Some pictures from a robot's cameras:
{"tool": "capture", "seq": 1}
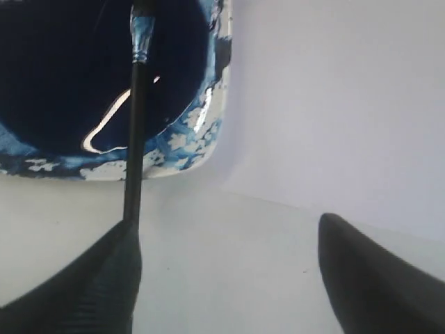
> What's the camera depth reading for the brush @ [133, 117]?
Estimated at 27.4 centimeters.
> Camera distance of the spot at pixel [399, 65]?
About 29.6 centimeters.
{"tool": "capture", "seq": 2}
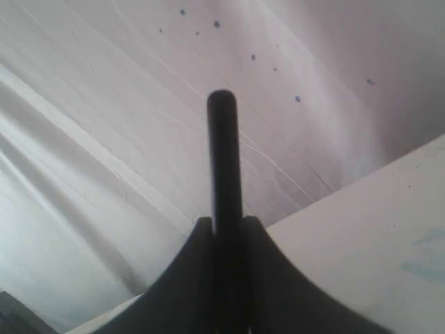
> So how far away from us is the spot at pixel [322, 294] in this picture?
It's 7.2 centimeters away.
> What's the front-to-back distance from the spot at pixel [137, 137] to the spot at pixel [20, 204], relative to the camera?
Estimated 38.2 centimeters.
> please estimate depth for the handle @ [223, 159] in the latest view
Roughly 10.3 centimeters from the viewpoint.
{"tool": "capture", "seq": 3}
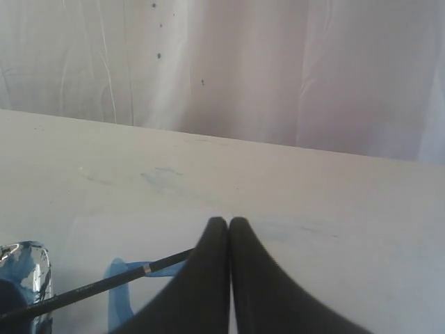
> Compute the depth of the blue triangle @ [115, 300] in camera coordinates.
The camera is 35.0 centimeters from the blue triangle @ [115, 300].
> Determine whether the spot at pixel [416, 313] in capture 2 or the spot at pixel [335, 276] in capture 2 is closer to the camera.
The spot at pixel [416, 313] in capture 2 sits closer.
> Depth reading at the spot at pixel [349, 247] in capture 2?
I'd say 44.4 centimeters.
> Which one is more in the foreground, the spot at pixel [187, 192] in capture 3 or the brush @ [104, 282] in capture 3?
the brush @ [104, 282] in capture 3
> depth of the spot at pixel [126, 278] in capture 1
It's roughly 10.6 centimeters from the lens.
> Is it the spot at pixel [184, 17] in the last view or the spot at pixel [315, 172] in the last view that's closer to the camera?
The spot at pixel [315, 172] in the last view, by the look of it.
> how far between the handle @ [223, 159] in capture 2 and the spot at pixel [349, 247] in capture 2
Somewhere around 39.7 centimeters.
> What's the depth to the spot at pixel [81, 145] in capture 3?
It's roughly 68.6 centimeters from the lens.
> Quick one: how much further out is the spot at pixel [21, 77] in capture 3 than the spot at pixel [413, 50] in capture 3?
Estimated 27.2 centimeters.
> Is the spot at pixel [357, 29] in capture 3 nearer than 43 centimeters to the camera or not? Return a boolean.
false
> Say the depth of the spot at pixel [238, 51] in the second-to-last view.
About 61.0 centimeters from the camera.
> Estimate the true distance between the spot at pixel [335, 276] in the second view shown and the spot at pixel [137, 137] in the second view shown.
Estimated: 55.5 centimeters.
